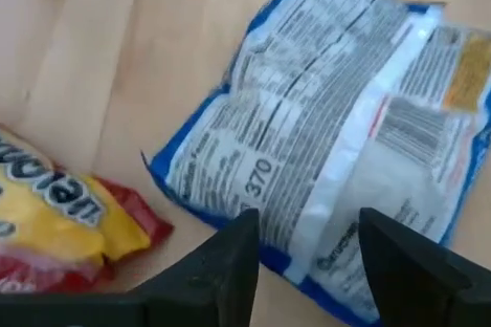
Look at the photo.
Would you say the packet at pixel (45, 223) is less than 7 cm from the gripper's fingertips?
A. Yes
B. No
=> B
